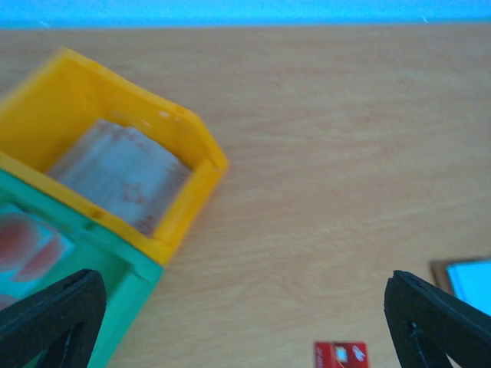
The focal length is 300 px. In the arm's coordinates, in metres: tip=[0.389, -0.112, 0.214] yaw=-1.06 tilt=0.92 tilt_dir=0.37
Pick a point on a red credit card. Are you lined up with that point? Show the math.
Red credit card: pixel (331, 354)
Where the gripper would land if it went straight down: (203, 313)
Error right in the image ≈ 0.122 m
Error up in the image ≈ -0.034 m
Image right, in the arm's axes = (cos(yaw), sin(yaw)) = (cos(-1.06), sin(-1.06)) = (0.489, -0.872)
Image up, in the arm's axes = (-sin(yaw), cos(yaw)) = (0.872, 0.489)
Move = error right × image right + error up × image up = 0.122 × (0.489, -0.872) + (-0.034) × (0.872, 0.489) = (0.030, -0.123) m
Target = tip + move = (0.389, -0.112) + (0.030, -0.123) = (0.419, -0.235) m
Length of the move = √(0.030² + (-0.123)²) = 0.127 m
Lined up (within 0.02 m)? 0.127 ≥ 0.02, so no
